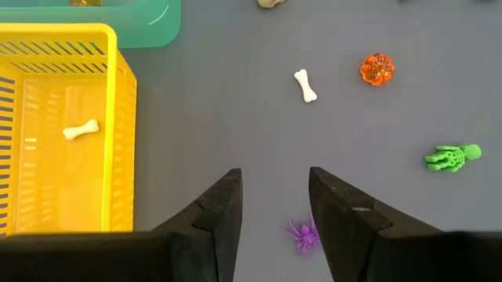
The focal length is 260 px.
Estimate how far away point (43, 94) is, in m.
0.197
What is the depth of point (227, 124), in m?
0.196
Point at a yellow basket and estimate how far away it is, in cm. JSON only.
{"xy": [55, 35], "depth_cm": 14.7}
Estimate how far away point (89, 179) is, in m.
0.192
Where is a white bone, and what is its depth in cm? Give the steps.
Location: (81, 130)
Opposite edges: (64, 134), (97, 124)
Size in the image = sqrt((97 - 64)^2 + (134 - 124)^2) = 34 px
True size ≈ 2.6 cm
Depth = focal length * true size / size in the image = 260 * 2.6 / 34 = 19.9 cm
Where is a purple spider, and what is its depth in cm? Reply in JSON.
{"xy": [303, 236], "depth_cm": 18.9}
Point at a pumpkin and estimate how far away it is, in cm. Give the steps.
Location: (376, 69)
Opposite edges: (369, 84), (384, 55)
Size in the image = sqrt((384 - 369)^2 + (84 - 55)^2) = 33 px
True size ≈ 2.4 cm
Depth = focal length * true size / size in the image = 260 * 2.4 / 33 = 18.9 cm
